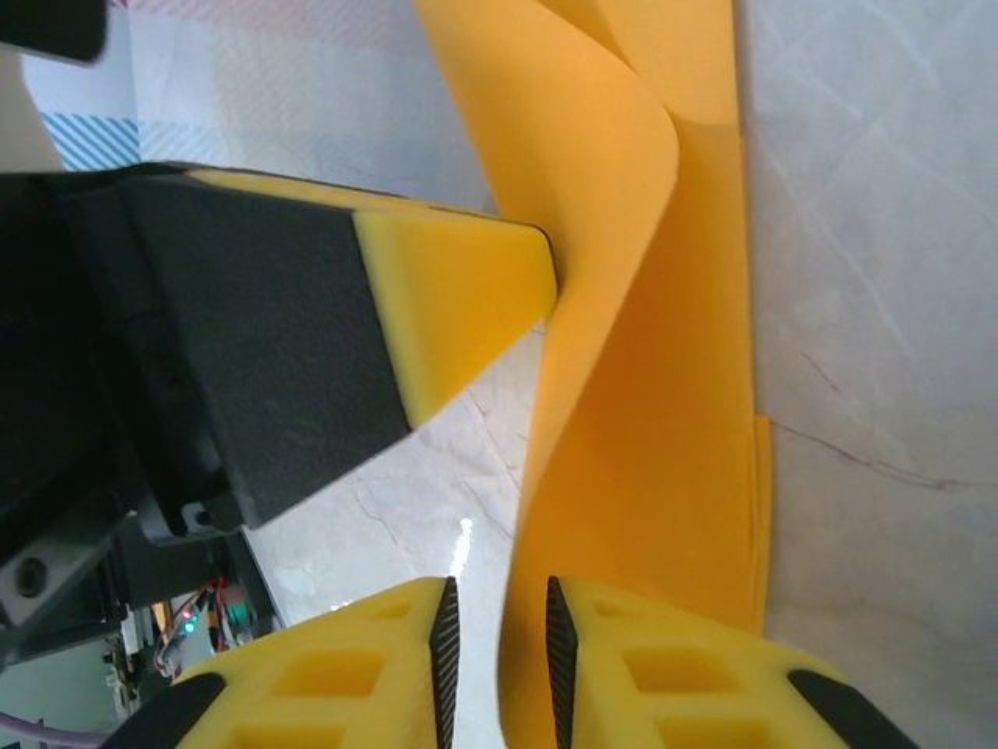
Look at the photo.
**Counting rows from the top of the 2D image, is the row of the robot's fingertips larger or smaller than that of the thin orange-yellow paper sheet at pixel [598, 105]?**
Larger.

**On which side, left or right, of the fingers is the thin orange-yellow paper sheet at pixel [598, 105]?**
Right.

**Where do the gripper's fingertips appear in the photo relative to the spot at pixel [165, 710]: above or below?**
Above.

